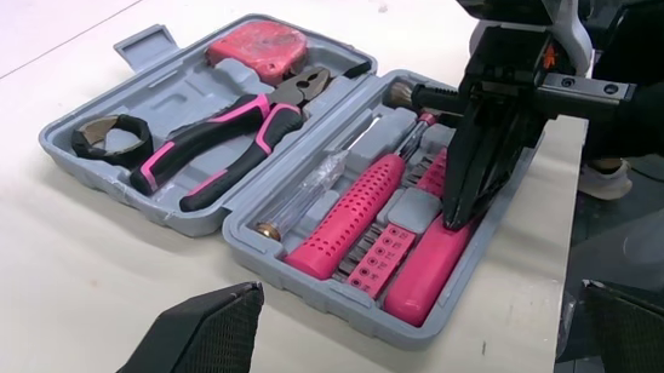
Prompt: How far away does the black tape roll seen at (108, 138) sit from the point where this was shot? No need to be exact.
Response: Its depth is about 0.28 m.

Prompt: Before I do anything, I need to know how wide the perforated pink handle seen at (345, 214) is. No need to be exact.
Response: About 0.02 m, judging by the image.

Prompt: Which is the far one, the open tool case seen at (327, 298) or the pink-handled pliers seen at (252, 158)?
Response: It's the pink-handled pliers.

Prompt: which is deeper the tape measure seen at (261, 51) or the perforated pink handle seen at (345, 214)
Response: Probably the tape measure.

